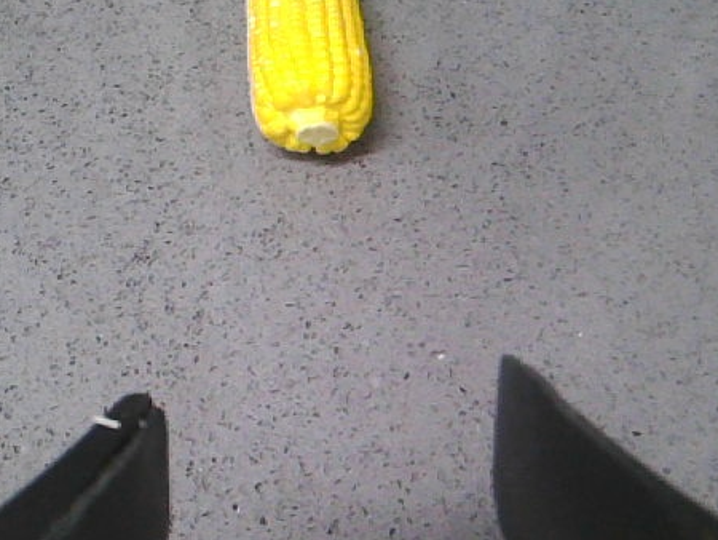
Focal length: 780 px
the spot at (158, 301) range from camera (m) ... 0.299
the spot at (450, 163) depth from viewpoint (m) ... 0.341
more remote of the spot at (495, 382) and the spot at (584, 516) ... spot at (495, 382)
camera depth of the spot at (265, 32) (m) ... 0.321
